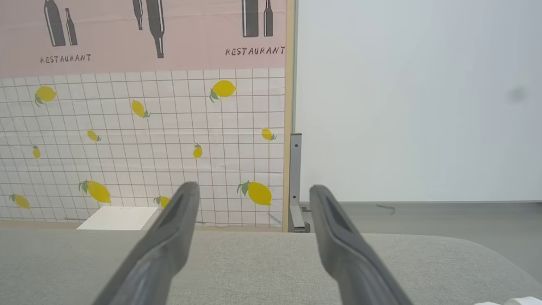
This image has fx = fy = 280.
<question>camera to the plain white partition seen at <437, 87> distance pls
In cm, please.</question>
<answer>102.1</answer>
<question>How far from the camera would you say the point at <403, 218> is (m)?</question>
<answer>1.199</answer>
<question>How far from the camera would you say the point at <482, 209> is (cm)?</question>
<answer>119.3</answer>
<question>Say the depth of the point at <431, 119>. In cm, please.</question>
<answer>105.6</answer>
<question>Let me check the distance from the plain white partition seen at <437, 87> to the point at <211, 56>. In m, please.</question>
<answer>0.770</answer>
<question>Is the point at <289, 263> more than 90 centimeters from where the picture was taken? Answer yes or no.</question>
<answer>no</answer>
